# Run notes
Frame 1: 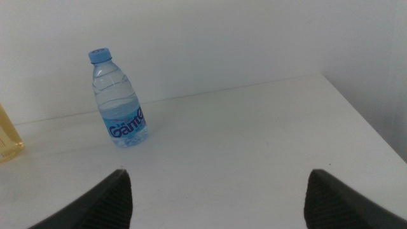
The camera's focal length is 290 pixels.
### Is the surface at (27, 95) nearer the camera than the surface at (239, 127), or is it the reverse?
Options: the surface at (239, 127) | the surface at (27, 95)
the surface at (239, 127)

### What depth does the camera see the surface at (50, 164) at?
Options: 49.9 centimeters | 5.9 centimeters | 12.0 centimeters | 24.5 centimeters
49.9 centimeters

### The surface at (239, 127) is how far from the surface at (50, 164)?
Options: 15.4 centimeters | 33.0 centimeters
33.0 centimeters

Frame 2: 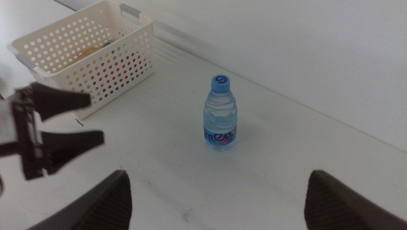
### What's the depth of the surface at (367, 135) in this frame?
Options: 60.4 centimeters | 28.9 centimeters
60.4 centimeters

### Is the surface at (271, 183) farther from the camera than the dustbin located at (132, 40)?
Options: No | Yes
No

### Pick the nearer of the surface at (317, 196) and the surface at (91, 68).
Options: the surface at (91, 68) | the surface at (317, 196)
the surface at (317, 196)

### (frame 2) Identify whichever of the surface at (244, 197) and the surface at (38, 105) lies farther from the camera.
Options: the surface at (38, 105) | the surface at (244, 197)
the surface at (244, 197)

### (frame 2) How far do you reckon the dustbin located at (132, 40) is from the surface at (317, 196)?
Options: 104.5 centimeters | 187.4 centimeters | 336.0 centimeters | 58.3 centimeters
58.3 centimeters

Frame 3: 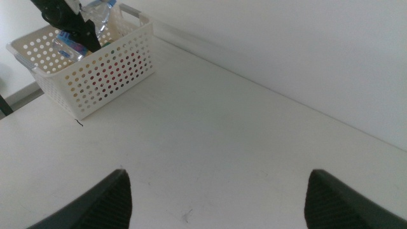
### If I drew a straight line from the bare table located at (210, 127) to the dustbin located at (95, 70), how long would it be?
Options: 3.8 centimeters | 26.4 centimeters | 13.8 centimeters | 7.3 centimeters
26.4 centimeters

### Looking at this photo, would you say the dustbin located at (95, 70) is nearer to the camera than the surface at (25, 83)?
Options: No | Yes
Yes

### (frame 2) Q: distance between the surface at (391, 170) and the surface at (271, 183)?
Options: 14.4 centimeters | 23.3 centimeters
23.3 centimeters

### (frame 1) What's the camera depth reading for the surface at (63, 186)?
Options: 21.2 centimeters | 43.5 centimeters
43.5 centimeters

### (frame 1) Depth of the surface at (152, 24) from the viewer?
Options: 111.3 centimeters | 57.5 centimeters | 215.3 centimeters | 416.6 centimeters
57.5 centimeters

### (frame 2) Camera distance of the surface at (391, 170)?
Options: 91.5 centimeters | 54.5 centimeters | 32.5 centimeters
54.5 centimeters

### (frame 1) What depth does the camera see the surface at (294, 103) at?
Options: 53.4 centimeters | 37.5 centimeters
53.4 centimeters

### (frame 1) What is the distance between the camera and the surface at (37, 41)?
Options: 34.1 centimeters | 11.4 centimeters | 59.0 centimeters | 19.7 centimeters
59.0 centimeters

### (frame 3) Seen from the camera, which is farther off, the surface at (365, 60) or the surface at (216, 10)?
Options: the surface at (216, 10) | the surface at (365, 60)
the surface at (216, 10)

